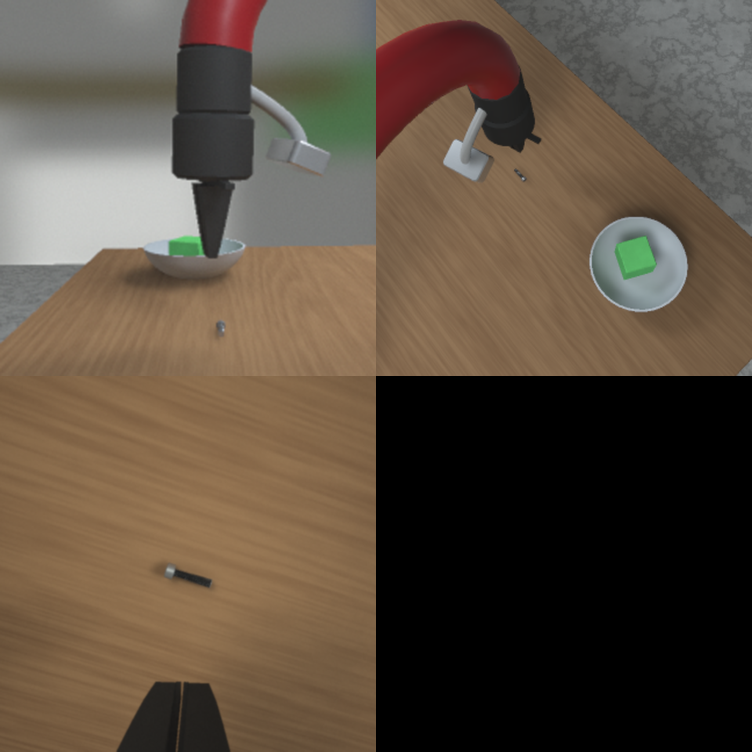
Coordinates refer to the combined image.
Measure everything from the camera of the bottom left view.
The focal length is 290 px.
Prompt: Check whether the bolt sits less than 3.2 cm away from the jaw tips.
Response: No

